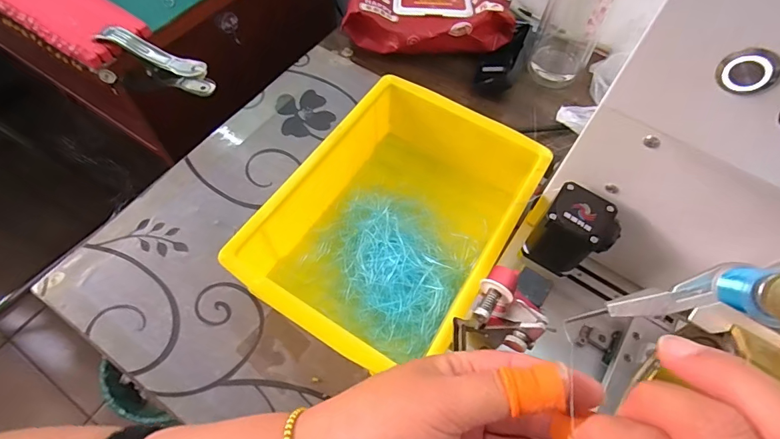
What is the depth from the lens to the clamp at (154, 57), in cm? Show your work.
Edges: (94, 35), (216, 87)
Physical size across the line of sight ≈ 12.9 cm
Apparent size = sqrt((216 - 94)^2 + (87 - 35)^2) = 133 px
Focal length ≈ 420 px
Depth = focal length * physical size / apparent size = 420 * 12.9 / 133 = 40.7 cm
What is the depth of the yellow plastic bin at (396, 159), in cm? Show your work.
Edges: (459, 103), (316, 338)
Physical size across the line of sight ≈ 24.7 cm
Apparent size = sqrt((459 - 316)^2 + (338 - 103)^2) = 275 px
Depth = focal length * physical size / apparent size = 420 * 24.7 / 275 = 37.7 cm
